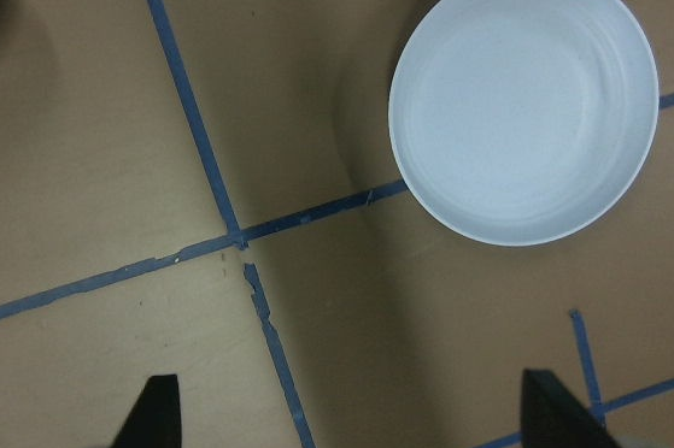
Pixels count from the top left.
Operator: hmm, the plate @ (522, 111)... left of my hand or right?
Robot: right
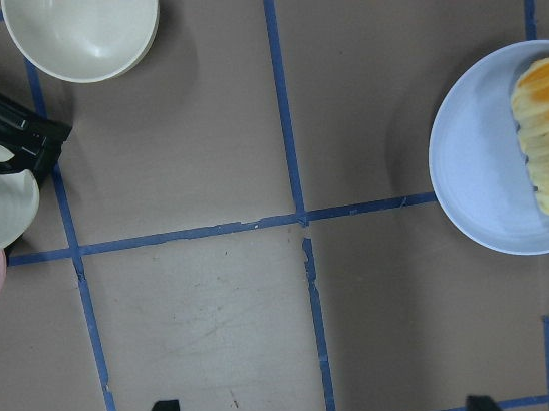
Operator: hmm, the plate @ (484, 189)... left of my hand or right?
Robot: right
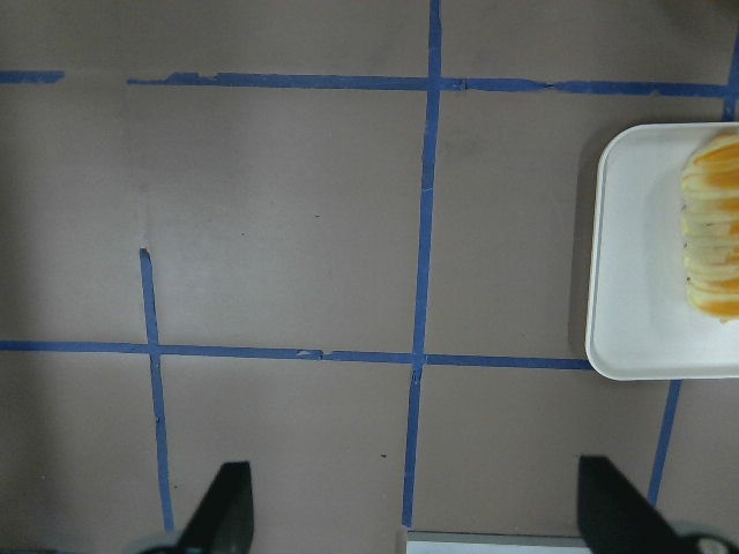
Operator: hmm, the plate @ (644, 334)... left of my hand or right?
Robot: right
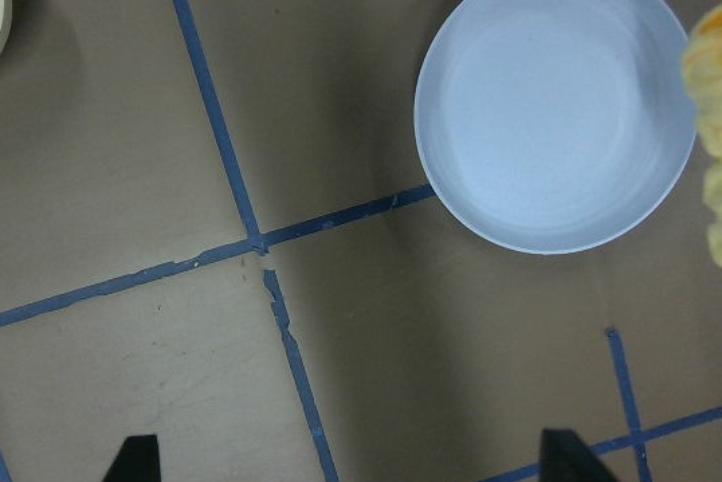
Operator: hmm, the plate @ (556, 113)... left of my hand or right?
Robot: right
